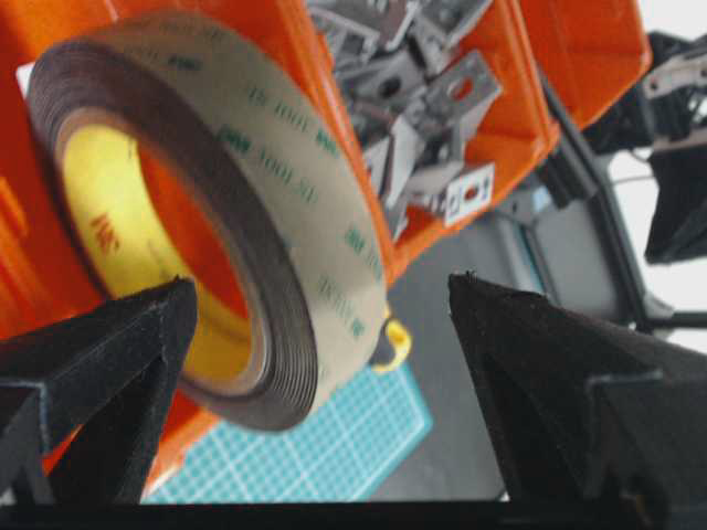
Q1. distance from the surface at (223, 53) to the surface at (369, 370)? Roughly is fine.
A1. 48 centimeters

Q2. What depth does the camera see the surface at (391, 63) at? Roughly is fine.
A2. 27 centimeters

Q3. In this photo, does the surface at (494, 486) lie less than 29 centimeters from the point the shot was taken from? Return a boolean.
A3. false

Q4. How far away from the viewer does the surface at (509, 487) sit? Roughly is fine.
A4. 13 centimeters

Q5. Depth estimate for the surface at (615, 292), please. Roughly is fine.
A5. 88 centimeters

Q6. Work out which of the surface at (223, 53) and the surface at (369, 370) is closer to the camera.
A6. the surface at (223, 53)

